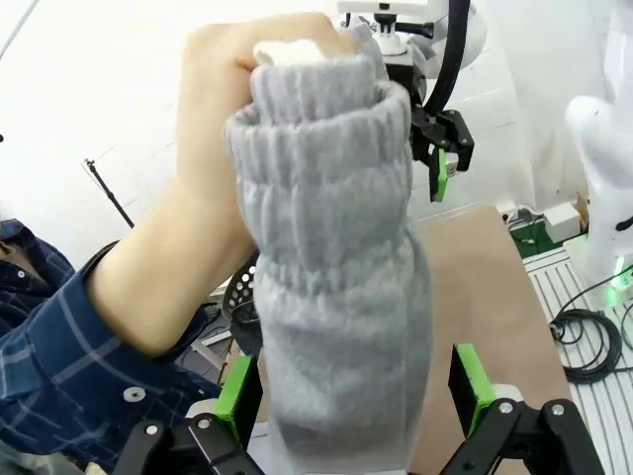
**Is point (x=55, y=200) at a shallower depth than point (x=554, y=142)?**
no

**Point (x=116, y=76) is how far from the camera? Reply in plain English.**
Estimated at 1.58 metres.

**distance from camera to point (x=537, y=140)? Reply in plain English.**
I'd estimate 1.45 metres.

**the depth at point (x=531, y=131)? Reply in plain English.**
Estimated at 1.44 metres.

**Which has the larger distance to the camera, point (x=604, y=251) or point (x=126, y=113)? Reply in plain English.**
Point (x=126, y=113) is more distant.

